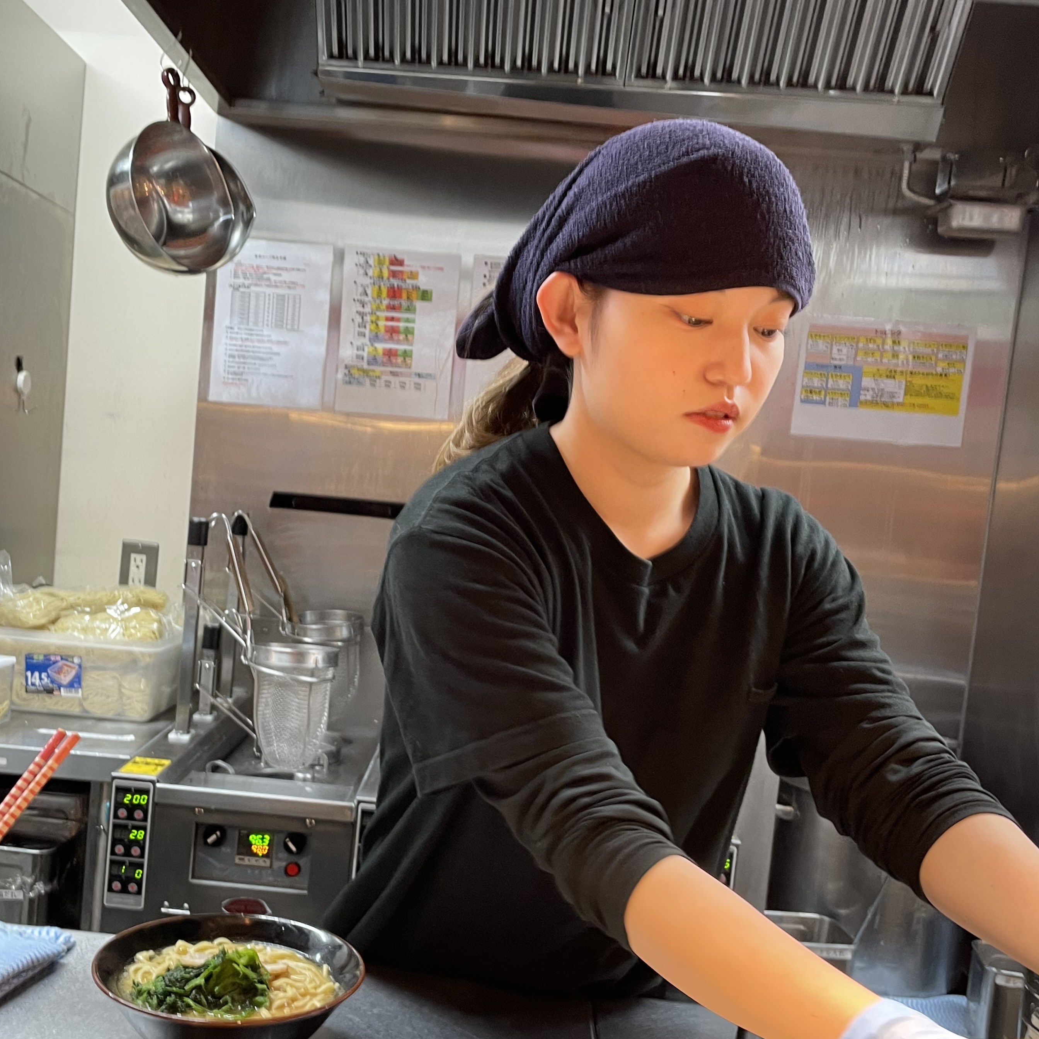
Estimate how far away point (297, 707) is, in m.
2.508
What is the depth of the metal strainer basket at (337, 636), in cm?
279.3
